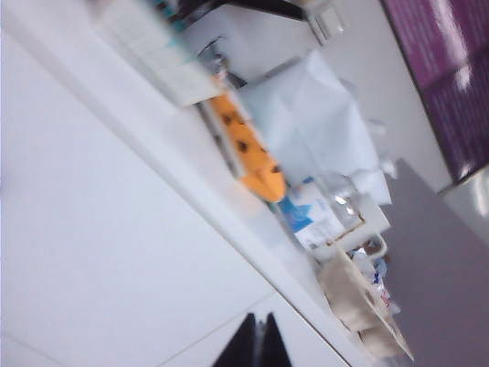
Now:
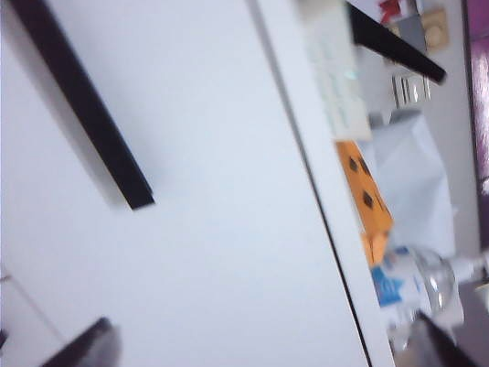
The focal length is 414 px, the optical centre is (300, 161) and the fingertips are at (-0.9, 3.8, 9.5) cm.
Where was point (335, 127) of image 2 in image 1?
[180, 94]
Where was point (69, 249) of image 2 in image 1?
out of view
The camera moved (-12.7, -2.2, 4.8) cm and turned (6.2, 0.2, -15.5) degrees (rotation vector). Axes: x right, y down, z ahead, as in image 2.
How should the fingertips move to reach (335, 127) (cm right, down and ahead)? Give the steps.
Match in image 1: (180, 94)
Lens distortion: small
With the camera's turn undone = (180, 94) rotated by (-6.2, -0.2, 15.5) degrees = (196, 110)
Shift in x = 196 − 335 = -139 px
Pixels from centre = 196 − 300 = -104 px
Depth = (focal length × move right − pixels from centre × move ahead) ÷ shift = (414 × (-12.7) − (-104) × 4.8) ÷ (-139) = (-5257.8 − (-499.2)) ÷ (-139) = -4758.6 ÷ (-139) = 34.2 cm
Right of the camera = (x − centre x) × depth ÷ focal length = (335 − 300) × 34.2 ÷ 414 = 2.9 cm
Down from the camera = (y − centre y) × depth ÷ focal length = (127 − 161) × 34.2 ÷ 414 = -2.8 cm
Offset = (right, down, depth) − fingertips = (2.9, -2.8, 34.2) − (-0.9, 3.8, 9.5) = (3.8, -6.6, 24.7) cm
Between the fingers? no
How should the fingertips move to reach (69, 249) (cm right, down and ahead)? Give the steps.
Match in image 1: out of view, so can't triangulate
Depth ≈ 24.9 cm
Right of the camera ≈ -13.7 cm
Down from the camera ≈ 5.3 cm
Offset = (right, down, depth) − fingertips = (-13.7, 5.3, 24.9) − (-0.9, 3.8, 9.5) = (-12.8, 1.5, 15.4) cm
Between the fingers? no
